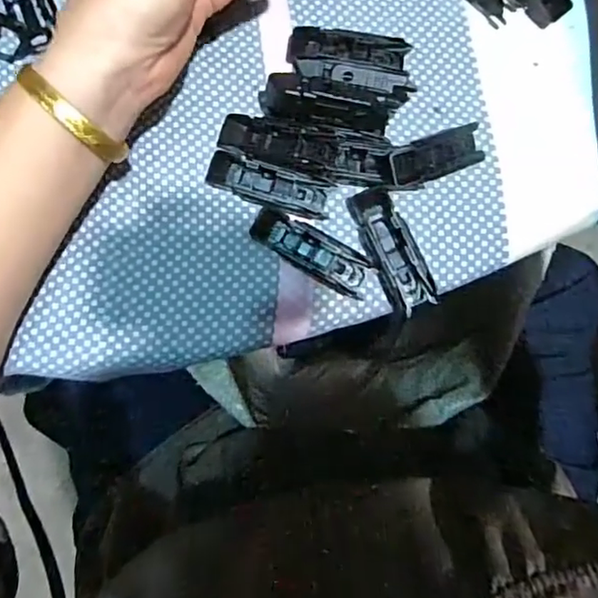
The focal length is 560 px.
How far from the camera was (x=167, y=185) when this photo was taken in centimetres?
29.6

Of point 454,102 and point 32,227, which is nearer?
point 32,227

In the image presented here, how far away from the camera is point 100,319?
29.2 cm

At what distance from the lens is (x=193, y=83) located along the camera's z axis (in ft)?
0.981

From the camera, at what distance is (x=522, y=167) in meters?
0.308

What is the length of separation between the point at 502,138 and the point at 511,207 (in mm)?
40

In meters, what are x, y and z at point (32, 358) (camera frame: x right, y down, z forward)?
(-0.136, 0.026, 0.291)

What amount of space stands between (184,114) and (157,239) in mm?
72

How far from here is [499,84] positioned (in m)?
0.308

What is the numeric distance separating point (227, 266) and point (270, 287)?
0.025 m

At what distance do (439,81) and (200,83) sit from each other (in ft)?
0.454

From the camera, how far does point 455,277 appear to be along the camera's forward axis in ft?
1.002

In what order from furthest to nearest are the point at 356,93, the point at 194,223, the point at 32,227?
the point at 194,223 → the point at 356,93 → the point at 32,227

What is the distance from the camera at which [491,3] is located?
12.12 inches

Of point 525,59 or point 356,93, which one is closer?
point 356,93

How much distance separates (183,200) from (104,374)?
0.099 metres

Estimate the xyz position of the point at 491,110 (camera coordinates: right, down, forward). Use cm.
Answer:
(11.1, -11.1, 30.8)

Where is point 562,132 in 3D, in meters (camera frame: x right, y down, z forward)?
(0.152, -0.099, 0.311)

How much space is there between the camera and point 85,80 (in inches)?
8.05

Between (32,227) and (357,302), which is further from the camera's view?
(357,302)

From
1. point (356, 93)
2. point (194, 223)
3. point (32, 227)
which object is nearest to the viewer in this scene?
point (32, 227)

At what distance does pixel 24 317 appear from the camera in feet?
0.947
